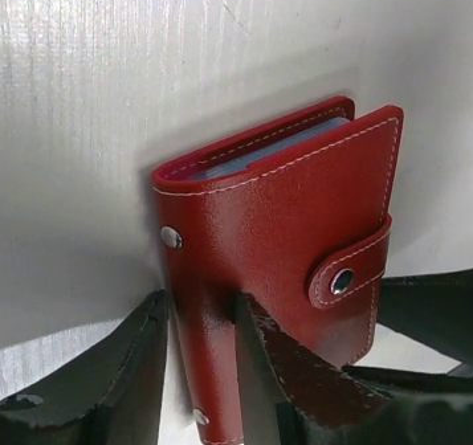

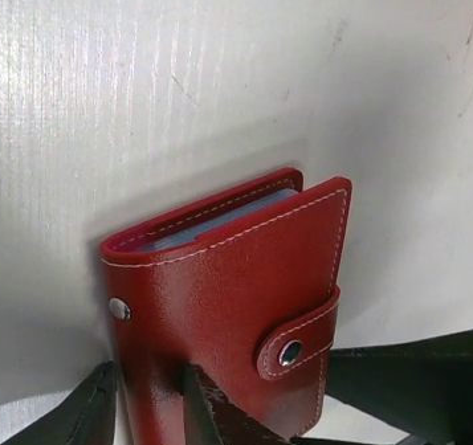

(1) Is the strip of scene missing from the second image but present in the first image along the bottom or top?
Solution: bottom
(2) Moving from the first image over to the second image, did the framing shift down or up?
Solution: up
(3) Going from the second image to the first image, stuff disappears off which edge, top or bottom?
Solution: top
